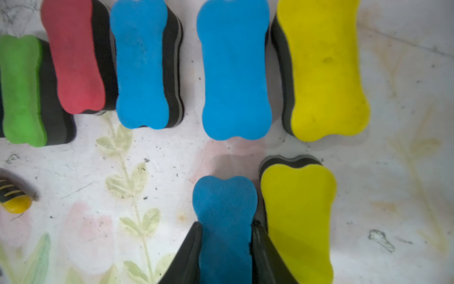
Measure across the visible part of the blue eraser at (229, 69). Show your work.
Real size ≈ 3.2 cm
Edge pixels: (204, 70), (265, 69)
Size in the image = √((265 − 204)² + (70 − 69)²) = 61 px
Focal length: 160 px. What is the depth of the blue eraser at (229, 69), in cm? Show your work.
Distance from the camera = focal length × real size / size in the image = 160 × 3.2 / 61 = 8.4 cm
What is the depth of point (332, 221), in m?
0.104
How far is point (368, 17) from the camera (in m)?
0.089
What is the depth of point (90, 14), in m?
0.097
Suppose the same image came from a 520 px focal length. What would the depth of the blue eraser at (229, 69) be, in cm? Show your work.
Distance from the camera = focal length × real size / size in the image = 520 × 3.2 / 61 = 27.3 cm
